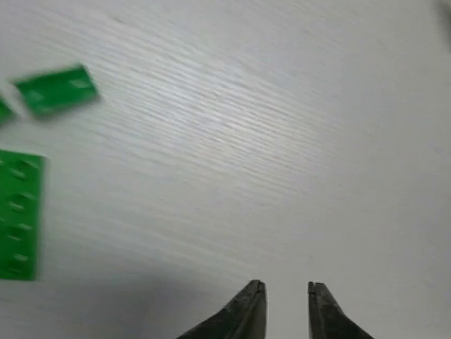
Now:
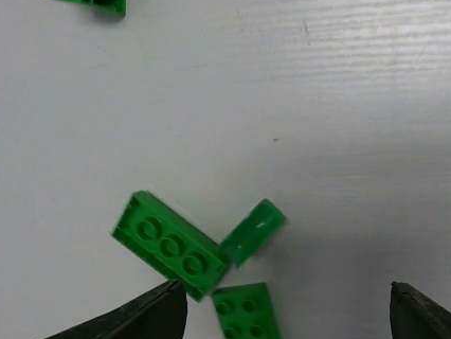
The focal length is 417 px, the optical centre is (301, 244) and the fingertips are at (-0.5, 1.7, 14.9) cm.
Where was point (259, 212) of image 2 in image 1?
[75, 73]
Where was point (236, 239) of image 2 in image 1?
[36, 87]
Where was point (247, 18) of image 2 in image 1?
out of view
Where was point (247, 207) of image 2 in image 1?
[61, 60]
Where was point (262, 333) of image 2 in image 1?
[23, 209]
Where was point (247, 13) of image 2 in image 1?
out of view
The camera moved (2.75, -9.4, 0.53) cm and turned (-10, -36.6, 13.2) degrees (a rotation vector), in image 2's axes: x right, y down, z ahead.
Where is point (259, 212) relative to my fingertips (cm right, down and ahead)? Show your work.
Same point in image 1: (75, 73)
Lens distortion: small
With the camera's turn undone = (75, 73) rotated by (10, 36.6, -13.2) degrees = (315, 36)
Disparity in y = 36 - 212 = -176 px
Pixels from centre = 36 - 244 = -208 px
Depth = (focal length * move down - pixels from centre * move ahead) / disparity = (417 * (-9.4) - (-208) * 0.53) / (-176) = (-3919.8 - (-110.24)) / (-176) = -3809.56 / (-176) = 21.6 cm
Right of the camera = (x - centre x) * depth / focal length = (259 - 301) * 21.6 / 417 = -2.2 cm
Down from the camera = (y - centre y) * depth / focal length = (212 - 244) * 21.6 / 417 = -1.7 cm
From the fingertips = (right, down, depth) - fingertips = (-2.2, -1.7, 21.6) - (-0.5, 1.7, 14.9) = (-1.7, -3.4, 6.7) cm
Between the fingers? no
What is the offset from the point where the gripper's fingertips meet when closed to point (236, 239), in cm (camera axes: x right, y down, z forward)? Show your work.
Same point in image 1: (36, 87)
Lens distortion: small
With the camera's turn undone = (36, 87) rotated by (10, 36.6, -13.2) degrees = (291, 64)
Disparity in y = 64 - 239 = -175 px
Pixels from centre = 64 - 244 = -180 px
Depth = (focal length * move down - pixels from centre * move ahead) / disparity = (417 * (-9.4) - (-180) * 0.53) / (-175) = (-3919.8 - (-95.4)) / (-175) = -3824.4 / (-175) = 21.9 cm
Right of the camera = (x - centre x) * depth / focal length = (236 - 301) * 21.9 / 417 = -3.4 cm
Down from the camera = (y - centre y) * depth / focal length = (239 - 244) * 21.9 / 417 = -0.3 cm
From the fingertips = (right, down, depth) - fingertips = (-3.4, -0.3, 21.9) - (-0.5, 1.7, 14.9) = (-2.9, -2.0, 7.0) cm
Between the fingers? no
